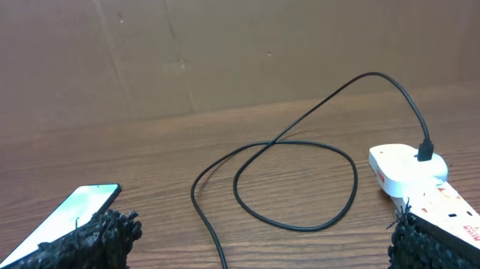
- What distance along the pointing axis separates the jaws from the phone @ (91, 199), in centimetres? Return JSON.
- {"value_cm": 24.5}
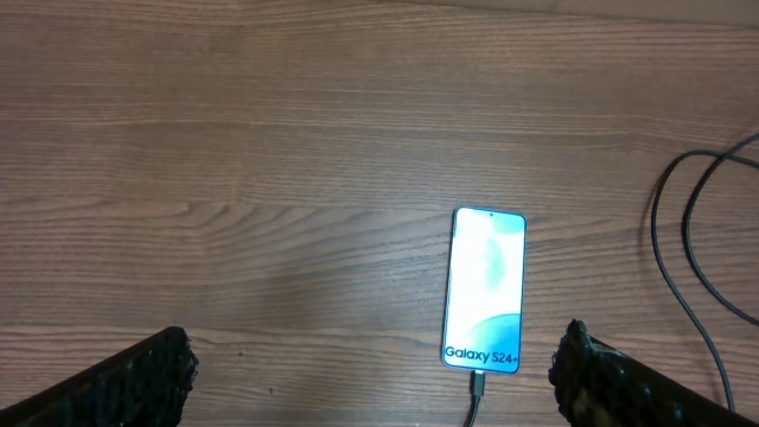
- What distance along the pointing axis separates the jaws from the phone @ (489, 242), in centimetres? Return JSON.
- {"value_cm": 27.0}
